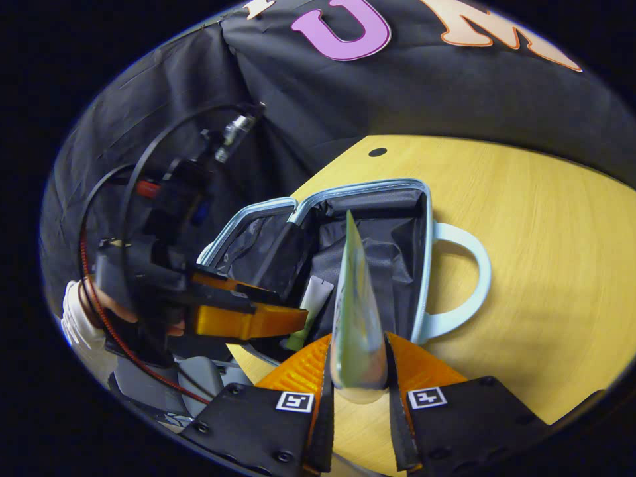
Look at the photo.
Could you check if the point at [503, 195] is closer to the camera than 610 millimeters? Format: JSON
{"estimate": true}
Any idea how far the point at [332, 207] is from the point at [461, 293]? In mm, please. Format: JSON
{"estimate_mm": 278}
How far away from the viewer does the point at [327, 358] sit? In mm, please. Format: JSON
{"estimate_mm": 103}
Is it the point at [362, 191] or the point at [391, 91] that's closer to the camera? Format: JSON
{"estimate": "point at [362, 191]"}
